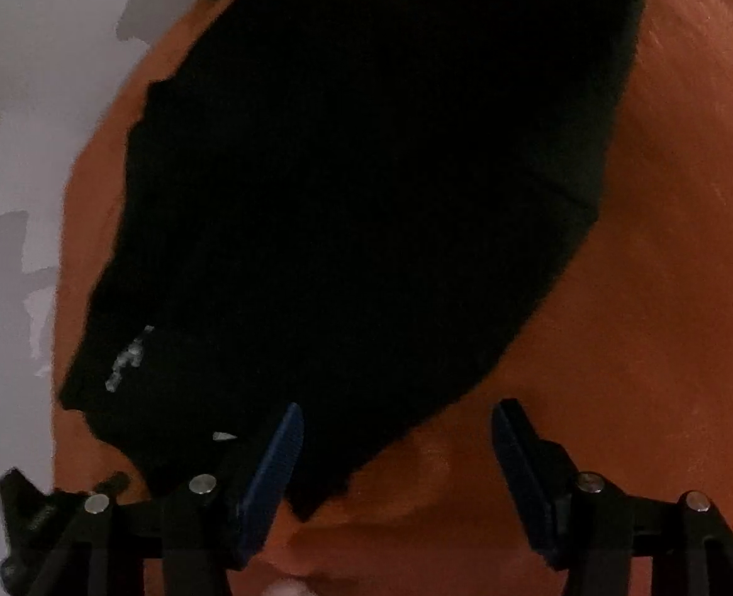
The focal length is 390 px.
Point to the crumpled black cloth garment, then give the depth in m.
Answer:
(360, 182), 0.200 m

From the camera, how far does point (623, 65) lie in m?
0.12

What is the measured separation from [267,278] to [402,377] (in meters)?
0.11

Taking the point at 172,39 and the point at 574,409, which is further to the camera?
the point at 172,39

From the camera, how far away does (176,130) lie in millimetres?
407

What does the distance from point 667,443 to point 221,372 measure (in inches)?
9.82

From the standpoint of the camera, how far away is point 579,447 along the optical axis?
4.61 inches

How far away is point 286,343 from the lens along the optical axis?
0.693ft

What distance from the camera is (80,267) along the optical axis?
63.6 cm

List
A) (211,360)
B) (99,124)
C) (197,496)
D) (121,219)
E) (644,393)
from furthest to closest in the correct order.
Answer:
1. (99,124)
2. (121,219)
3. (211,360)
4. (644,393)
5. (197,496)

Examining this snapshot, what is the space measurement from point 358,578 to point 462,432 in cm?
9.7

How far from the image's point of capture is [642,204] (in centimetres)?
11.7

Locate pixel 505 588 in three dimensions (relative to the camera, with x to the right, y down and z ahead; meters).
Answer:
(0.052, 0.116, 0.115)

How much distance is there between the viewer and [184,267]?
11.95 inches

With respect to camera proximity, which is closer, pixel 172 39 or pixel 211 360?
pixel 211 360

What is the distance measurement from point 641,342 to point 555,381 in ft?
0.12

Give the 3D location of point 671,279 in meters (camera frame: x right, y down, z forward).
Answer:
(0.109, -0.007, 0.108)

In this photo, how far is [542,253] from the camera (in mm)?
137
